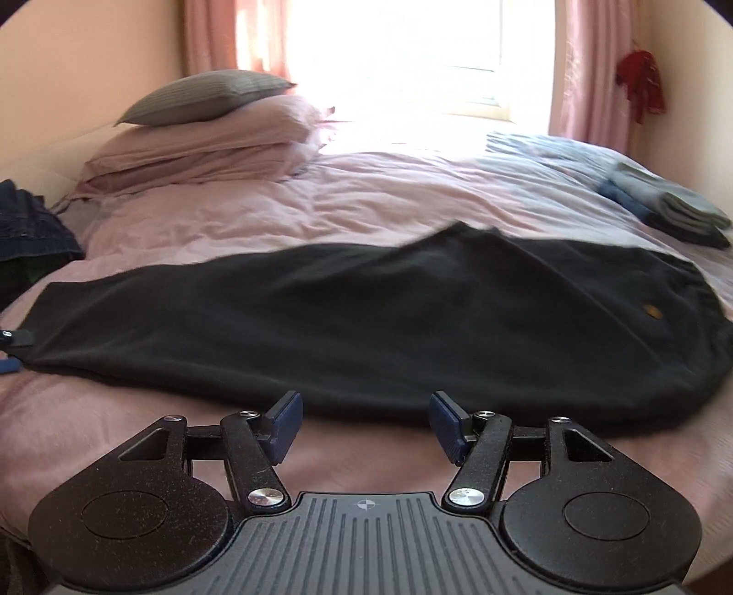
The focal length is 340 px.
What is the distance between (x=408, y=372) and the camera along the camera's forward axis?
0.208m

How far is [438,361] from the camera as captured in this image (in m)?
0.215

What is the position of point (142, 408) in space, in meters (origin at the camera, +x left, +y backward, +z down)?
(0.143, -0.183, 0.056)

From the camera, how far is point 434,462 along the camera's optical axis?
0.546 ft

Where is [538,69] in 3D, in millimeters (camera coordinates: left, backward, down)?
(-1105, -1502, -1585)

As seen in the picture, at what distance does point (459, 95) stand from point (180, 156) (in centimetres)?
222.5

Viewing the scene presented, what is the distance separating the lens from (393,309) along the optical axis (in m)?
0.245

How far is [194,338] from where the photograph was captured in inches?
8.52

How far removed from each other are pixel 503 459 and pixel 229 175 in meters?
0.793

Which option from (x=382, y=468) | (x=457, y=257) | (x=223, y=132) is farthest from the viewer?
(x=223, y=132)

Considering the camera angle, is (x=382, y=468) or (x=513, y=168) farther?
(x=513, y=168)

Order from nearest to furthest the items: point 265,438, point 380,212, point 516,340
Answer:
point 265,438 → point 516,340 → point 380,212

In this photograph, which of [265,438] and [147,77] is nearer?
[265,438]

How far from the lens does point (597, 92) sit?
1266mm

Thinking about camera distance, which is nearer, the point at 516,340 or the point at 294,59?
the point at 516,340

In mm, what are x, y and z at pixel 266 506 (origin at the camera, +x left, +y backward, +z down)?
(18, -56, 35)

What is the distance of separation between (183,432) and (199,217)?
0.542 metres

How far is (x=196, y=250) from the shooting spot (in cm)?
41.5

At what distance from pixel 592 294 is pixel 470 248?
0.119 metres

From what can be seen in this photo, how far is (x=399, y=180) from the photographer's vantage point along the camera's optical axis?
59.1 centimetres

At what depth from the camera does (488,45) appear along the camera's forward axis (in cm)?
179.9

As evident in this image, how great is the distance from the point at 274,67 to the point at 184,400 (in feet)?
6.039

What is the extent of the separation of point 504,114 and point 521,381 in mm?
2680
